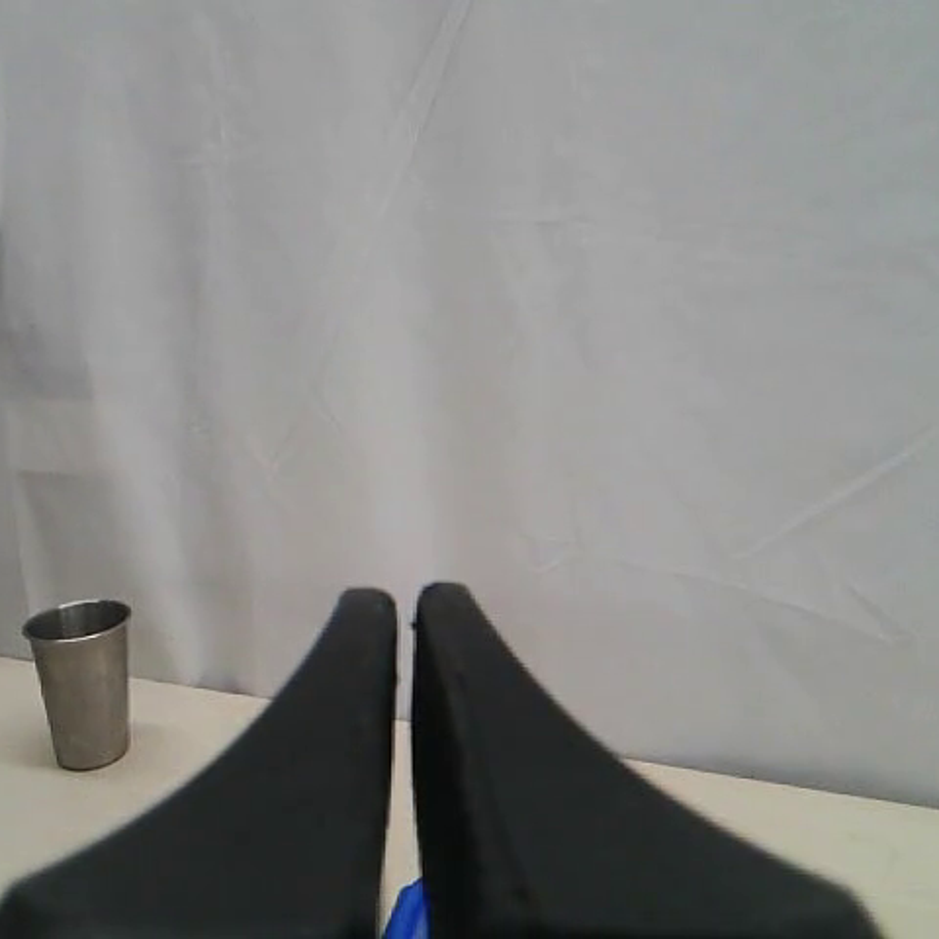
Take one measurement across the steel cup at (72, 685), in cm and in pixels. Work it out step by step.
Physical size ~ 7.1 cm
Opposite edges: (42, 685), (128, 685)
Size in pixels = 128 - 42 = 86 px
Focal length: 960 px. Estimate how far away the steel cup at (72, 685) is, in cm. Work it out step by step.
Distance = focal length * physical size / size in pixels = 960 * 7.1 / 86 = 79.3 cm
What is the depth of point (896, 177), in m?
0.661
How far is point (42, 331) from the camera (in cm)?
97.6
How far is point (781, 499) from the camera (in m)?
0.733
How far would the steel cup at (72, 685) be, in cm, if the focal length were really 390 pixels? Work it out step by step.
Distance = focal length * physical size / size in pixels = 390 * 7.1 / 86 = 32.2 cm
